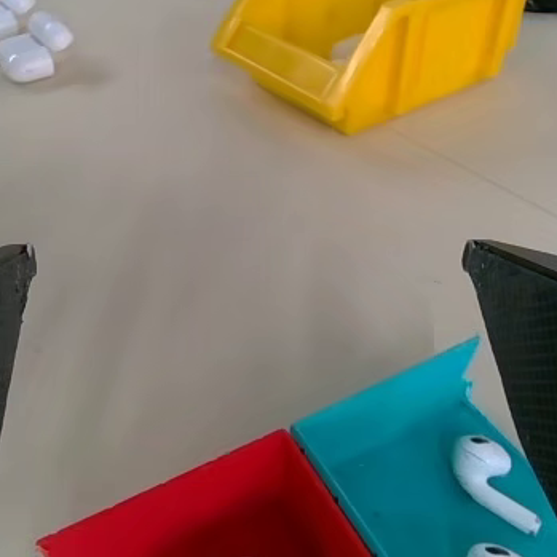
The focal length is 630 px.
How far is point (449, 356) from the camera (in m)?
0.213
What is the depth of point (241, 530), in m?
0.192
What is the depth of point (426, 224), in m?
0.321
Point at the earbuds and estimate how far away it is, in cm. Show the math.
Position in the image: (495, 465)
Opposite edges: (468, 435), (510, 524)
Apparent size = sqrt((510 - 468)^2 + (524 - 435)^2) = 98 px
Actual size: about 2.9 cm
Depth = focal length * actual size / apparent size = 630 * 2.9 / 98 = 18.6 cm
